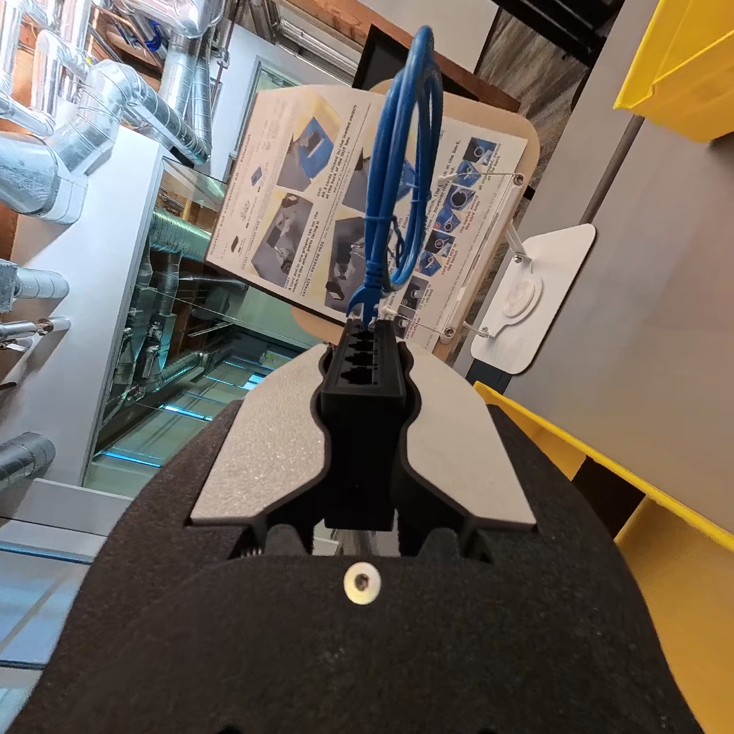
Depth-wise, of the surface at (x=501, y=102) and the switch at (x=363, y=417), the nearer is the switch at (x=363, y=417).
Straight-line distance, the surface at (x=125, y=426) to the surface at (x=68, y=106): 3.61 m.
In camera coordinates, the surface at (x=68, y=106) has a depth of 1.99 m.
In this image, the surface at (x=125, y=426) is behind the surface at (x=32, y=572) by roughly 1.86 m.
